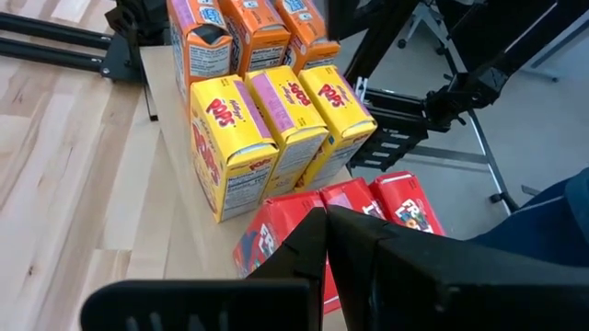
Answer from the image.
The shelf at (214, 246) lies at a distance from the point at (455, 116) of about 58.3 cm.
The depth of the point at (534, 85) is 274.0 cm.
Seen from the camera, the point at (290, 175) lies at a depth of 28.4 cm.
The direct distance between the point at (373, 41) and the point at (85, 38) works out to 48.1 cm.
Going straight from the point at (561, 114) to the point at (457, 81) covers 286.8 cm.
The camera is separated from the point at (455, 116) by 64.3 cm.
